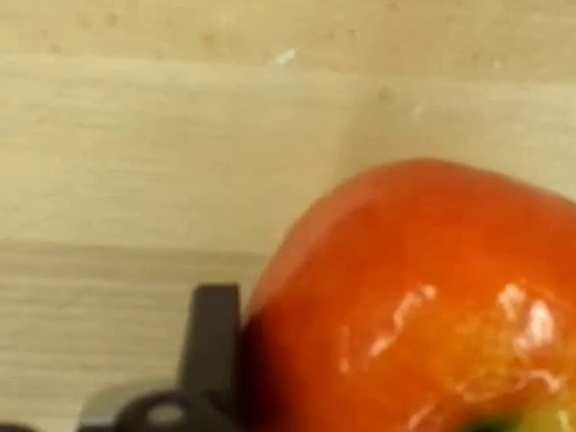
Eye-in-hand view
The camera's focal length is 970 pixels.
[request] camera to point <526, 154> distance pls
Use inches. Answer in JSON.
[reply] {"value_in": 9.1}
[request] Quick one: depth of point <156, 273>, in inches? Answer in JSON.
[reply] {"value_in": 9.3}
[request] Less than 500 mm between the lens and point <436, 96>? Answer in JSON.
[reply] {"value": true}
